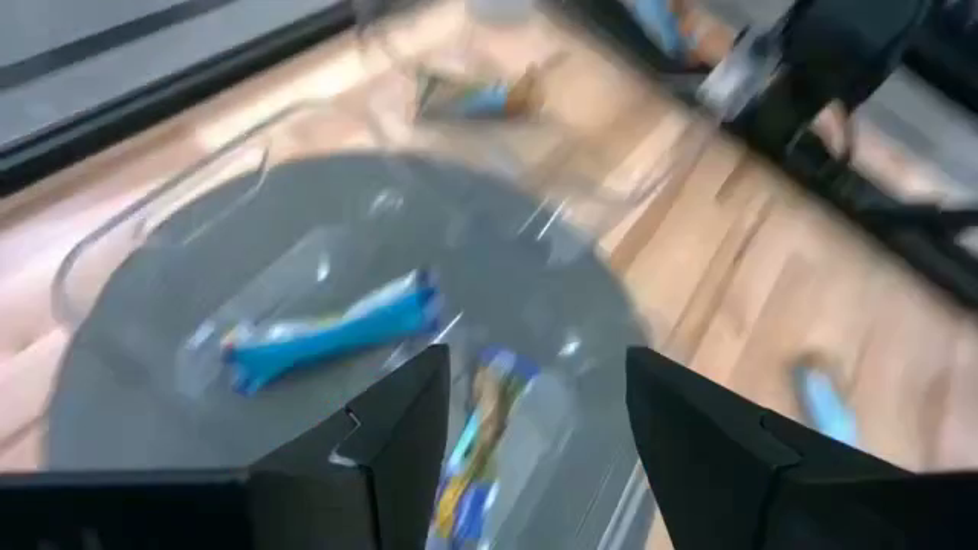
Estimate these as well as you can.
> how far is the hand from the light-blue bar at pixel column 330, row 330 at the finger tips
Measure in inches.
8.2 inches from the fingertips.
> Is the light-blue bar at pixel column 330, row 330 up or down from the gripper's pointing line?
Go down.
